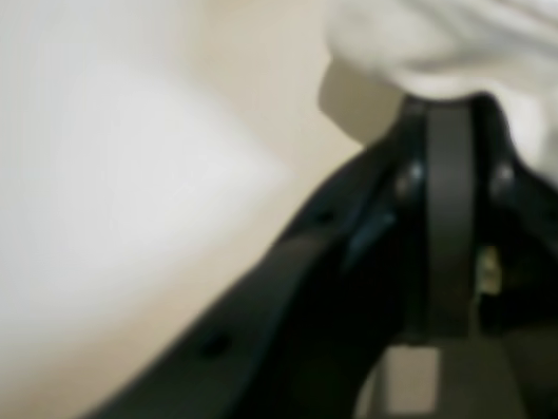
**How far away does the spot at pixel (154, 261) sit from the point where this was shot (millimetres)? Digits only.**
118

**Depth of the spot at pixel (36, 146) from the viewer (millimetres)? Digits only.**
123

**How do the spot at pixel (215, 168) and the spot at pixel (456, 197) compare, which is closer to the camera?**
spot at pixel (456, 197)

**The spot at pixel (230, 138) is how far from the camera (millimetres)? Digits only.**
114

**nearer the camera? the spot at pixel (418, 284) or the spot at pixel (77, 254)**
spot at pixel (418, 284)

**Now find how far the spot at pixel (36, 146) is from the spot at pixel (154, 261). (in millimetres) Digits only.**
31

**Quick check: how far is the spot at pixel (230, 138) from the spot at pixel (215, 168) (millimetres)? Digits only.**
6

